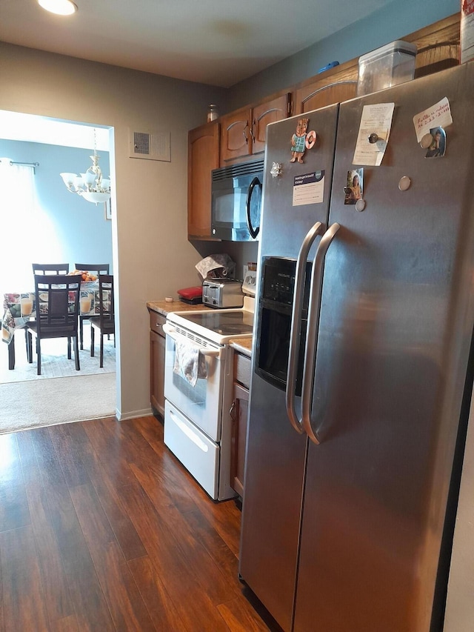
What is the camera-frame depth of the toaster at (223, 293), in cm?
306.4
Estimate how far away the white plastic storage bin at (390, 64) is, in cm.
123.6
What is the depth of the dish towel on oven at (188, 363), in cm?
231.1
